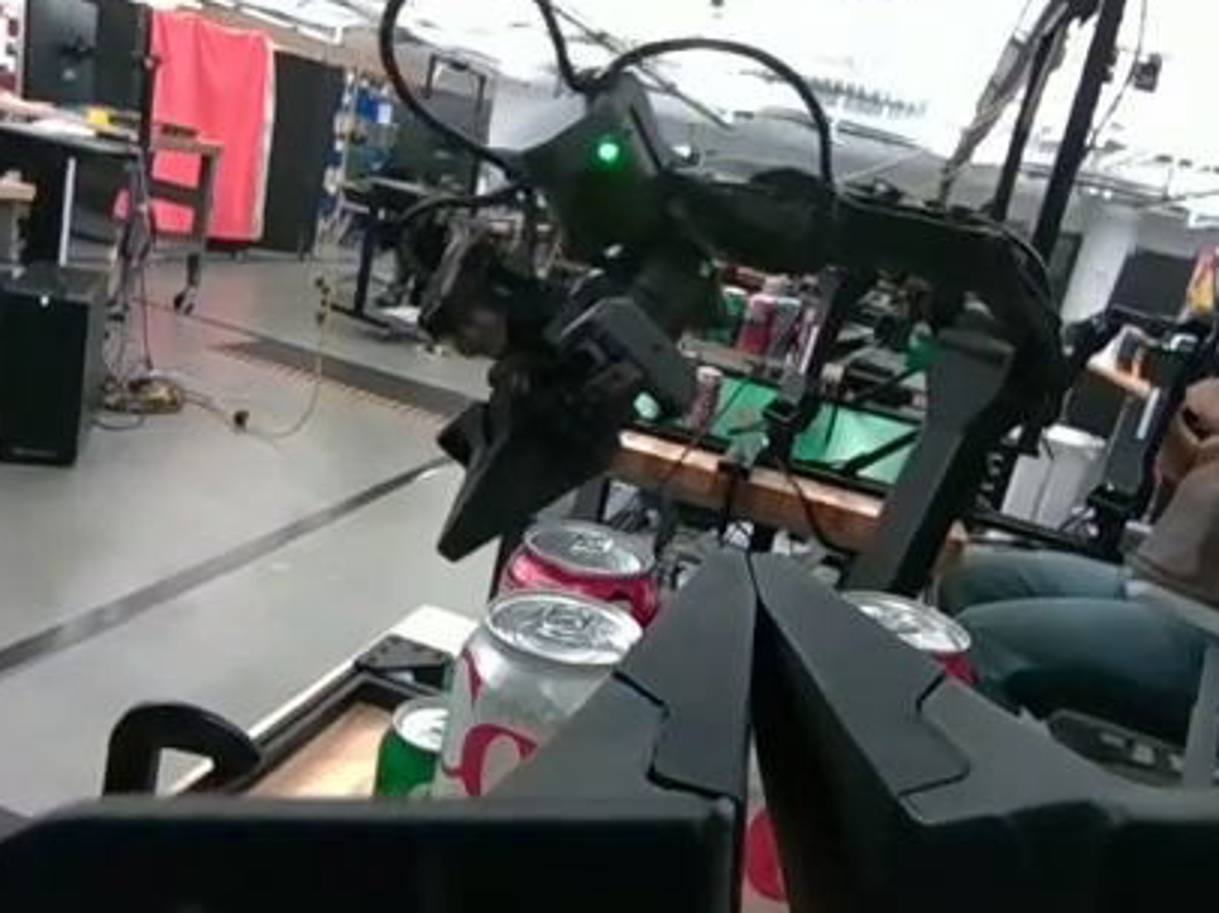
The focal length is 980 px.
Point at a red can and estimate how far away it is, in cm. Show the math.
Location: (586, 560)
Edge pixels: (521, 550), (654, 584)
Size in the image = sqrt((654 - 521)**2 + (584 - 550)**2) = 137 px
True size ~ 5.5 cm
Distance = focal length * true size / size in the image = 980 * 5.5 / 137 = 39.3 cm
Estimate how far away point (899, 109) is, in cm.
512.0
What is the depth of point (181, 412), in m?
3.902
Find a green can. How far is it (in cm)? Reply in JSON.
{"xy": [412, 737], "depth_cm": 53.5}
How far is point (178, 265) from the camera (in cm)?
578.9
